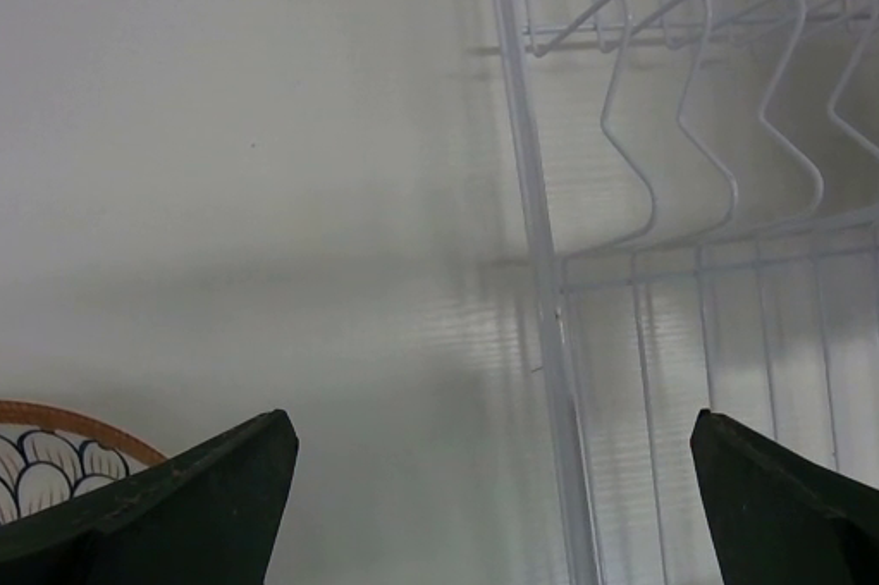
The flower-patterned plate at [35, 458] would vanish from the frame earliest under a pan in which direction, left or right?
[a] left [b] right
-> [b] right
If one sentence says the rack at [768, 277] is not left of centre and another says the rack at [768, 277] is not right of centre, which sentence is correct, the second or the first?
[a] the first [b] the second
-> [a] the first
